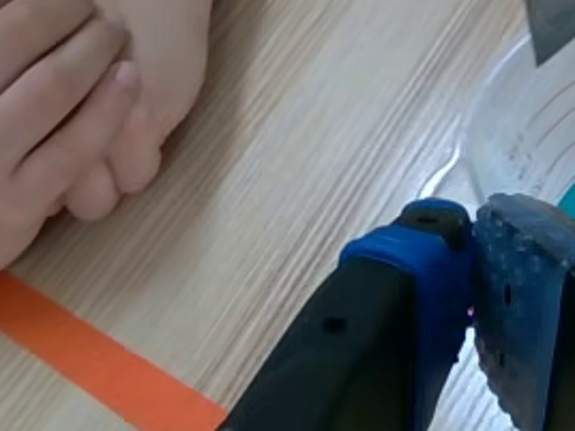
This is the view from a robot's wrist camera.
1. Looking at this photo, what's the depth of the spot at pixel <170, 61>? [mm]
328 millimeters
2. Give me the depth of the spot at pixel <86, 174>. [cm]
31.7 centimeters
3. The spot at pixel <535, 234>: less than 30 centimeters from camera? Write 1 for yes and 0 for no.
1
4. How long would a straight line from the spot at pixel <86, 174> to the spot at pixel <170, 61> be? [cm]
5.3 centimeters
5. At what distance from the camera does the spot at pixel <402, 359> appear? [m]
0.099 meters
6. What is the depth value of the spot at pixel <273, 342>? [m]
0.282 meters
